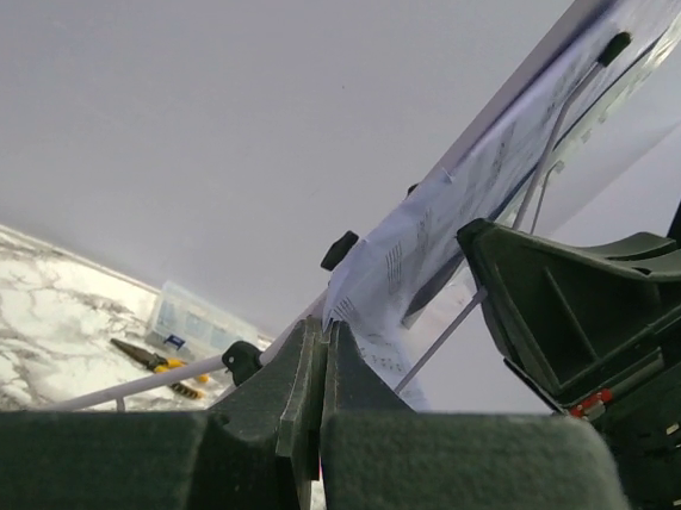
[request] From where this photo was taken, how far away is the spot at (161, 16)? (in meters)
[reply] Roughly 0.622 meters.
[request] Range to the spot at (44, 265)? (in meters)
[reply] Roughly 0.722 meters.
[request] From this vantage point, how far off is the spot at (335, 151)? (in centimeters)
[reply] Roughly 81.1 centimeters.
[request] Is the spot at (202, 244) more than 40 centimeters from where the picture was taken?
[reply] Yes.
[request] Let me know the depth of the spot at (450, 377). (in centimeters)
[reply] Roughly 112.5 centimeters.
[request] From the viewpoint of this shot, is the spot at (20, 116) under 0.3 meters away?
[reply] No.
